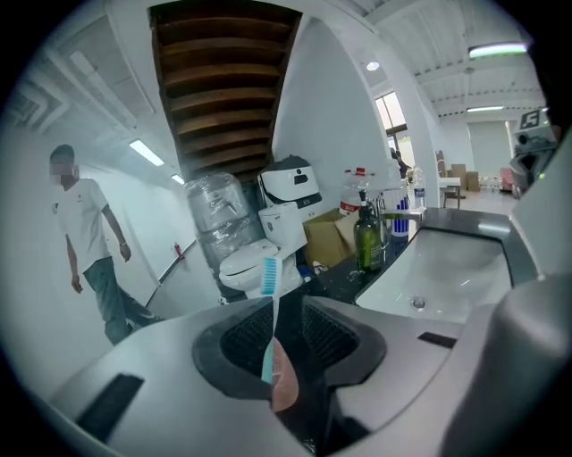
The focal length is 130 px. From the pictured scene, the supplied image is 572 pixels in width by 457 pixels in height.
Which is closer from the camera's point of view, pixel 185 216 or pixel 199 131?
pixel 199 131

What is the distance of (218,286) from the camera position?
3.579 ft

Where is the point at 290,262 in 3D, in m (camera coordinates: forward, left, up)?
(1.149, -0.031, -0.290)

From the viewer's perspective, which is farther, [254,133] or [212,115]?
[254,133]

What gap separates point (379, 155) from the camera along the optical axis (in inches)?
31.76

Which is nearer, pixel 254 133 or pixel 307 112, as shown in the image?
pixel 307 112

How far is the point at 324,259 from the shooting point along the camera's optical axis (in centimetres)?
96.9

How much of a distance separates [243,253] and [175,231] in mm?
3678

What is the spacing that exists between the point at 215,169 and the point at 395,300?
2286 mm

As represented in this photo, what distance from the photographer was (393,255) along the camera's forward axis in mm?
317

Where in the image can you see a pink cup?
(284,386)

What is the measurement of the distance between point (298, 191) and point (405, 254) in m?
1.09

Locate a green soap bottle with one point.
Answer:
(366,242)

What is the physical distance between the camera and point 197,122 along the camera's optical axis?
1099 millimetres

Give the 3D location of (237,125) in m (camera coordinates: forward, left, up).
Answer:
(1.373, 0.622, 1.302)

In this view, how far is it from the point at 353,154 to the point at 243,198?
1036 mm

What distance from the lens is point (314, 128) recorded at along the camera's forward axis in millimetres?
1180

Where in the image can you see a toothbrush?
(271, 284)

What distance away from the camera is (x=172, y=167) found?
117.79 inches

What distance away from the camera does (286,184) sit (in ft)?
4.04
